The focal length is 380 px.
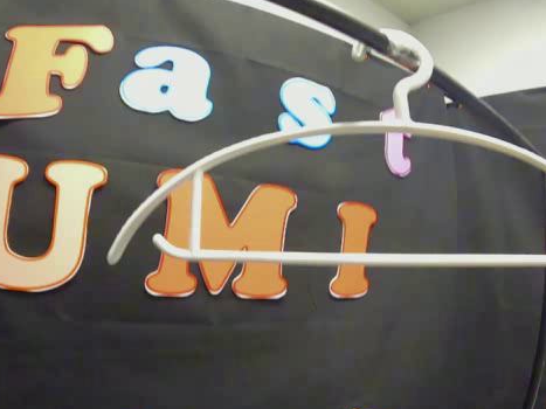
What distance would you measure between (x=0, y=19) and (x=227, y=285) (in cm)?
97.7

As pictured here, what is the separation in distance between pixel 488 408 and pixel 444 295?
0.42m

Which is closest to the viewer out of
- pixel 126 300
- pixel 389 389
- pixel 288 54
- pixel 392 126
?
pixel 392 126

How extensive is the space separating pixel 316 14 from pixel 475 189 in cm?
106.7

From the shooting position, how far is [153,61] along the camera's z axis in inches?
33.66

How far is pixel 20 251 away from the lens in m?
0.58

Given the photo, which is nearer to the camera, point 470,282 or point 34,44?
point 34,44

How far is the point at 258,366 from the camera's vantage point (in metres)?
0.74

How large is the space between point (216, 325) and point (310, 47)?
977 millimetres

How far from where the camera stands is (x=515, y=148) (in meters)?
0.23

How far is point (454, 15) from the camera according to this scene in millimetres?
2119

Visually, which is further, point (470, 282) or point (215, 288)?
point (470, 282)

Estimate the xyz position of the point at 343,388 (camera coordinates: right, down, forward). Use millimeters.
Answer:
(181, 505, 802)

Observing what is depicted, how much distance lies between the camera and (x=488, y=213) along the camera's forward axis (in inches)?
40.95

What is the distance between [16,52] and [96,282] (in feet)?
2.15

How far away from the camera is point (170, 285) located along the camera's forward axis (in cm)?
70.9

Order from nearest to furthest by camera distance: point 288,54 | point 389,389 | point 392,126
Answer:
point 392,126 → point 389,389 → point 288,54

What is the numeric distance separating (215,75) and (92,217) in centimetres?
52.4

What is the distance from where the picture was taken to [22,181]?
2.032 feet

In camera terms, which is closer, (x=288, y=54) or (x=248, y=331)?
(x=248, y=331)

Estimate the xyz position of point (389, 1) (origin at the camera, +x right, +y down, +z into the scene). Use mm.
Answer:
(833, -1651, 2192)

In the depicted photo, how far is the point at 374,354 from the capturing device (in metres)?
0.86

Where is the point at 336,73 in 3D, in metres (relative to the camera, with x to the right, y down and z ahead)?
(0.203, -0.480, 1.119)
